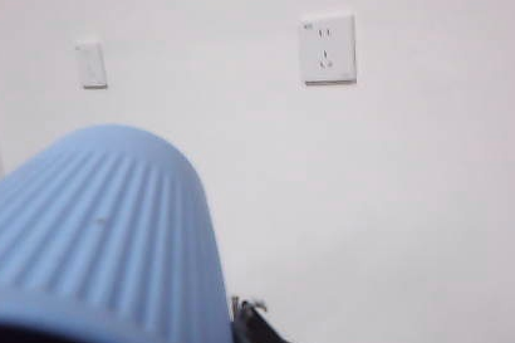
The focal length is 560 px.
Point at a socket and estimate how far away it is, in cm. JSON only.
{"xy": [329, 49], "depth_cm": 77.1}
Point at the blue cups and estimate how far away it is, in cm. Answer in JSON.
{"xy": [74, 274], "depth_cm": 8.5}
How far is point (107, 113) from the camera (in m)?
1.127
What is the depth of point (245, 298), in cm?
104.5
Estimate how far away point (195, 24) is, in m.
0.902
